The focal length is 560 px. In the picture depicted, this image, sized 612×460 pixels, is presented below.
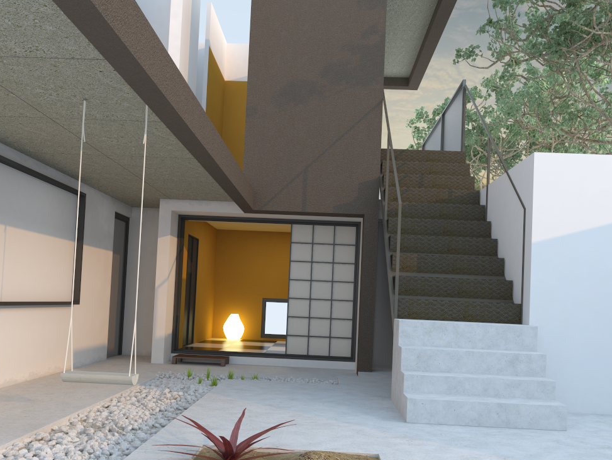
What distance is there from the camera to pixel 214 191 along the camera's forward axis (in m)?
6.78

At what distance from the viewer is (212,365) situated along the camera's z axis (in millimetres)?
7233

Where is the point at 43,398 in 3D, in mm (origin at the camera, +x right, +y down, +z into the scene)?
(-2207, 1409, 4560)

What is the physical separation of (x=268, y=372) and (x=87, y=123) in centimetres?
377

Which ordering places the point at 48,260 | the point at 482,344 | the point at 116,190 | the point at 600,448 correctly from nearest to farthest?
the point at 600,448
the point at 482,344
the point at 48,260
the point at 116,190

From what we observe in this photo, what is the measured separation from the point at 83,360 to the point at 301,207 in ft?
10.8

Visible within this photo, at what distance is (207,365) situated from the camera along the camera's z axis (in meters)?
7.28

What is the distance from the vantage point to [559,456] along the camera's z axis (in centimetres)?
320

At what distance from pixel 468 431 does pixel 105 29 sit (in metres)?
3.26

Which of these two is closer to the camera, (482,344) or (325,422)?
(325,422)

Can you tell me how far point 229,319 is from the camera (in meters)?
10.1

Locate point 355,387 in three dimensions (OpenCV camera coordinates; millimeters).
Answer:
(503, 1592, 5502)

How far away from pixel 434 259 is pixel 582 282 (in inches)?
53.0

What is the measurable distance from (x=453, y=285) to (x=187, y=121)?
291 cm

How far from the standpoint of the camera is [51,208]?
5.87 meters

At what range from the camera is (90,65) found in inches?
127

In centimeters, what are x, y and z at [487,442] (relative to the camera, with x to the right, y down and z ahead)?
(117, 136, 346)

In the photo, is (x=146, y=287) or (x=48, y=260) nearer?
(x=48, y=260)

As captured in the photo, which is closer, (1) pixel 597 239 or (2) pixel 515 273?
(1) pixel 597 239

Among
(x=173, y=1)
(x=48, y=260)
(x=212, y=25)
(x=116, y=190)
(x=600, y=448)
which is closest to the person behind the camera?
(x=600, y=448)

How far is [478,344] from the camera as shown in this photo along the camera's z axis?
4.59m

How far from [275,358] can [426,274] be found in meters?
2.92

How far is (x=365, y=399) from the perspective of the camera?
487 cm
